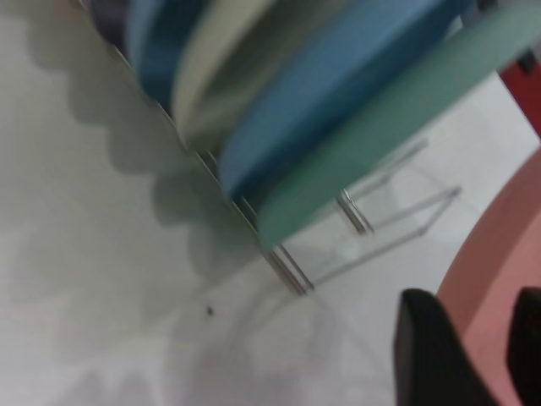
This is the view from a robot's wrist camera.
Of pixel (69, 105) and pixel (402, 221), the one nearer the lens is pixel (69, 105).
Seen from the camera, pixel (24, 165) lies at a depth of 29.1 centimetres.
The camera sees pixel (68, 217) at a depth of 29.6 centimetres.
